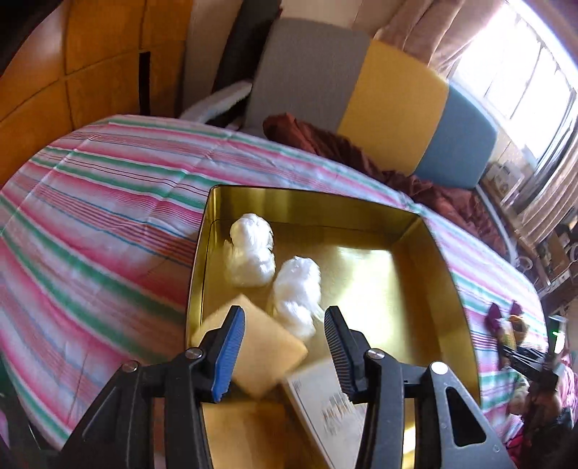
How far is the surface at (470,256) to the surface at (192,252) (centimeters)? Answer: ~50.6 cm
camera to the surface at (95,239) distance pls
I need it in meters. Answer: Maybe 0.192 m.
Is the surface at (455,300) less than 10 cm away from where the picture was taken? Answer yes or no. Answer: No.
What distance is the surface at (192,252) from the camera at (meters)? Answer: About 0.216 m from the camera.
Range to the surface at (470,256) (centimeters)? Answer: The surface at (470,256) sits about 34.9 cm away.
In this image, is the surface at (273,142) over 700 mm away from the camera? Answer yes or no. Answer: No.
